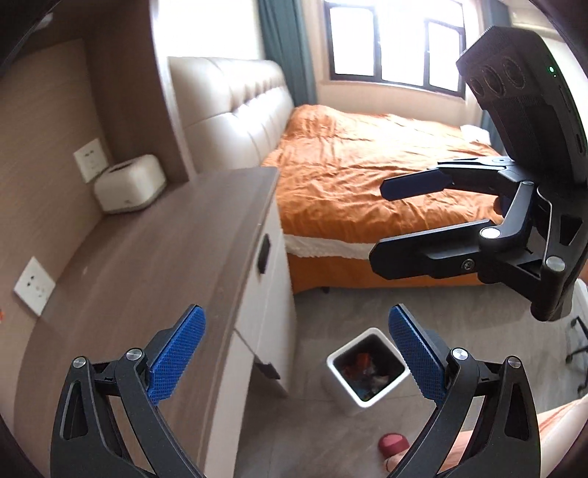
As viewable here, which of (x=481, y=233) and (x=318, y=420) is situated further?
(x=318, y=420)

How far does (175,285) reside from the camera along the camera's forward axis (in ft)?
0.799

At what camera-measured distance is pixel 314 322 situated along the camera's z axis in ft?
3.322

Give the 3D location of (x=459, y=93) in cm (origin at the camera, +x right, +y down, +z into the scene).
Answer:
(190.9, -177.4, 163.1)

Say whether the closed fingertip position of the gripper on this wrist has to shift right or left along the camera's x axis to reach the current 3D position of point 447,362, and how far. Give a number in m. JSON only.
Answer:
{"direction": "right", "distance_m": 0.058}

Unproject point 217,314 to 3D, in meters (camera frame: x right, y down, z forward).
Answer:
(-0.079, 0.070, 0.214)

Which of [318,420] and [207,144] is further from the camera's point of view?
[318,420]

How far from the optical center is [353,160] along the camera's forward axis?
3.394 ft

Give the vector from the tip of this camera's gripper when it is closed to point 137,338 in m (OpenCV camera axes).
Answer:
(-0.175, 0.068, 0.062)

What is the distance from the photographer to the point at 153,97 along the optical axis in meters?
0.312

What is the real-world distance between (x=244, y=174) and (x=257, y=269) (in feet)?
0.651

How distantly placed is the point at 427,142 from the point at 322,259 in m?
1.216

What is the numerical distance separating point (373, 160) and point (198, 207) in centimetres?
94.7

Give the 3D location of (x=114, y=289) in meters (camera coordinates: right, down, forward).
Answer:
(-0.256, 0.062, 0.243)

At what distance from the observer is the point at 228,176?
43.8cm

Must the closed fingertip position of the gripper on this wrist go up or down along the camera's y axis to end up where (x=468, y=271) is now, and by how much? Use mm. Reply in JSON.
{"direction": "up", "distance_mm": 26}

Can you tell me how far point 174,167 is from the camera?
0.428m

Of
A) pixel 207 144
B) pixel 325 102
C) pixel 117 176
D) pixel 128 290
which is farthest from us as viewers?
pixel 325 102

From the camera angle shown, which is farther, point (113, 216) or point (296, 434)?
point (296, 434)

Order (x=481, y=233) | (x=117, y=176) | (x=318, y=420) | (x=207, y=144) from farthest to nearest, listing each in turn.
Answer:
(x=318, y=420), (x=207, y=144), (x=117, y=176), (x=481, y=233)

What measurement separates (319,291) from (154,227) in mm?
917

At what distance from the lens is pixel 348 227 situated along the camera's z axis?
0.746 metres

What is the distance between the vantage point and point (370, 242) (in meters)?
0.759

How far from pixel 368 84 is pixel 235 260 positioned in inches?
94.58

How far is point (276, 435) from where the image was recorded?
2.125ft

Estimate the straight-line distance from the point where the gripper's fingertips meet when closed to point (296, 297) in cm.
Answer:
101.7

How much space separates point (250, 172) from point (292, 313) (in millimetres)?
512
